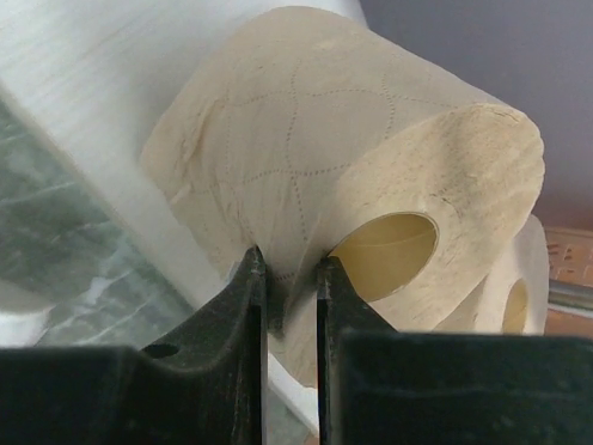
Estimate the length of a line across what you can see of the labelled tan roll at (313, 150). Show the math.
True span ≈ 13.2 cm
Edge pixels: (215, 52), (463, 299)
Span in the image = √((463 - 215)² + (299 - 52)²) = 350 px
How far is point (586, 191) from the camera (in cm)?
42.7
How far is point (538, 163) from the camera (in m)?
0.156
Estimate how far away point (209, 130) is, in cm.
15.5
